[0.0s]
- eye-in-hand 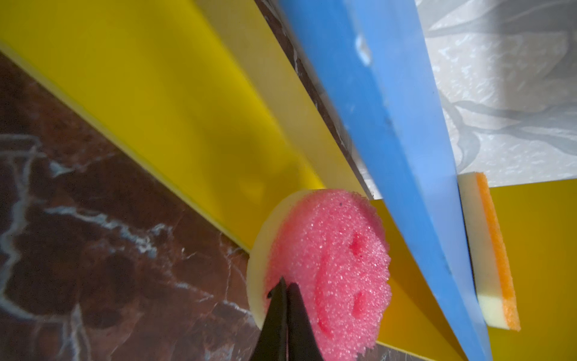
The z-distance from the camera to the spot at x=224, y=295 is 159 mm.
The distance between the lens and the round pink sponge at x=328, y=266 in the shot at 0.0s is 105 mm.
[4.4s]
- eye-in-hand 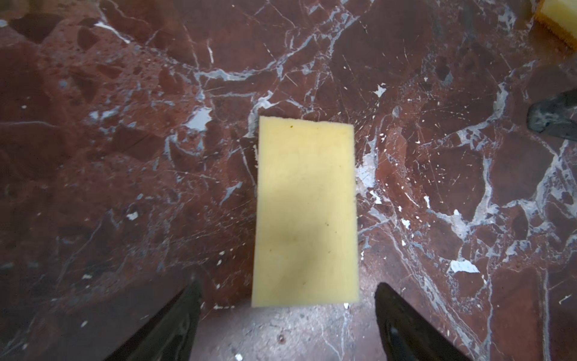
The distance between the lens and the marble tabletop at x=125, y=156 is 143 mm.
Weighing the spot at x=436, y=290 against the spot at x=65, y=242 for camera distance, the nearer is the spot at x=65, y=242.
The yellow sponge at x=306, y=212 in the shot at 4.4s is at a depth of 139 mm.
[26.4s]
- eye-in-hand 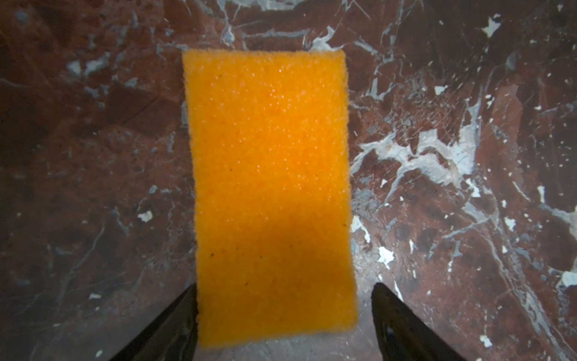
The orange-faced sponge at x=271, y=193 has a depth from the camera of 87 mm.
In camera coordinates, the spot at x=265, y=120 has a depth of 88 mm.
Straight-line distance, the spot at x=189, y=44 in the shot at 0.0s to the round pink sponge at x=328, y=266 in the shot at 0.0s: 179 mm.
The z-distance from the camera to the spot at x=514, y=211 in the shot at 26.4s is 123 mm.
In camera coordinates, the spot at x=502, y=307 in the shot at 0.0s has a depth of 151 mm.
